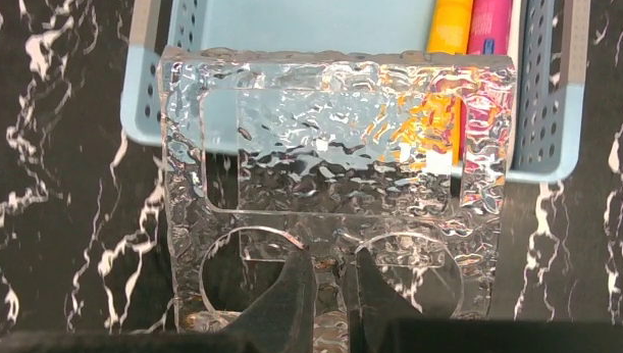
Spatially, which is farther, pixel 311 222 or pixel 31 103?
pixel 31 103

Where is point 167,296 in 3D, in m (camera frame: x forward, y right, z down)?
(0.370, -0.119, 0.100)

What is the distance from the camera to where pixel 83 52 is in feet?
1.320

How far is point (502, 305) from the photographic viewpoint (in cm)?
33.9

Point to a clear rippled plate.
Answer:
[336, 145]

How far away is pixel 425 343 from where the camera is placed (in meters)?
0.032

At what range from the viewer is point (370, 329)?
0.253 feet

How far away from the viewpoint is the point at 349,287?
105 mm

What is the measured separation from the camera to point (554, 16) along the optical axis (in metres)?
0.303

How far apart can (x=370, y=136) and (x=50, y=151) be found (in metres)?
0.361

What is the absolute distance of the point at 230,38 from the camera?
387 millimetres

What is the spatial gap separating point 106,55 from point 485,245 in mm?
376

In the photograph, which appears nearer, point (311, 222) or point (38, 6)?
point (311, 222)

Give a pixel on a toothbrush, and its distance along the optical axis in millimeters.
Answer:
(518, 11), 340 millimeters

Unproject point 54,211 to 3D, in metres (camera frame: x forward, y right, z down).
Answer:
(0.389, -0.218, 0.031)

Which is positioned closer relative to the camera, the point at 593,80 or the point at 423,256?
the point at 423,256

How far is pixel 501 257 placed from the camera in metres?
0.343

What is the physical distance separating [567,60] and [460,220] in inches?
8.28

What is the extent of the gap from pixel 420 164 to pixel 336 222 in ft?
0.099
